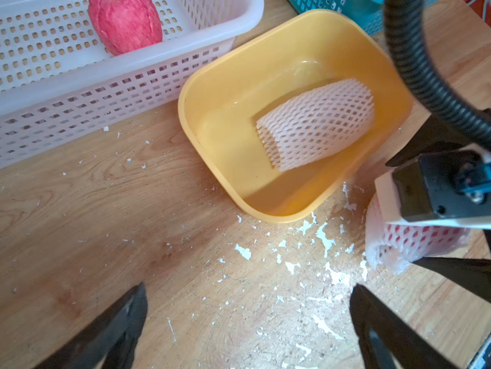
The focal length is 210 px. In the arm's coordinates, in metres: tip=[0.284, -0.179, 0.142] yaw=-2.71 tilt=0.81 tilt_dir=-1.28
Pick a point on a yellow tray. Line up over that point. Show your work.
Yellow tray: pixel (317, 50)
Spot straight below the gripper: (231, 273)
Offset right in the picture: about 0.110 m
Offset up in the picture: about 0.268 m
Picture right, in the arm's axes = (cos(yaw), sin(yaw)) = (cos(-2.71), sin(-2.71)) = (-0.908, -0.418)
Picture up, in the arm's axes = (-sin(yaw), cos(yaw)) = (0.418, -0.908)
Move = offset right * picture right + offset up * picture up = 0.110 * (-0.908, -0.418) + 0.268 * (0.418, -0.908) = (0.012, -0.289) m
Goal = tip + move = (0.284, -0.179) + (0.012, -0.289) = (0.296, -0.468) m
Distance to move = sqrt(0.012^2 + (-0.289)^2) = 0.289 m
Lined up before moving (within 0.02 m)? 0.289 >= 0.02, so no
